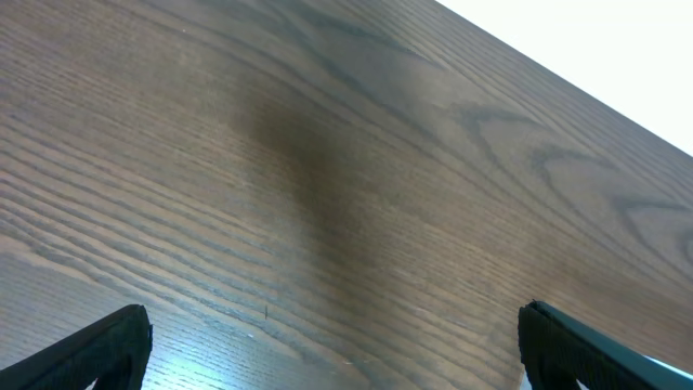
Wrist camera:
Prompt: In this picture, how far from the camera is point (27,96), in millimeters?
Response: Its depth is about 248 millimeters.

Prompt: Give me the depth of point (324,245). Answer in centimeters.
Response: Roughly 28.9 centimeters.

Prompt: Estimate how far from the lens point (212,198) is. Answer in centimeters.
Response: The depth is 27.1 centimeters.

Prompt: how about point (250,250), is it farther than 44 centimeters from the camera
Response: no

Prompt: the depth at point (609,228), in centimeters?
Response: About 37.0 centimeters from the camera.

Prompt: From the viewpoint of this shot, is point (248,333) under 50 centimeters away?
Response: yes

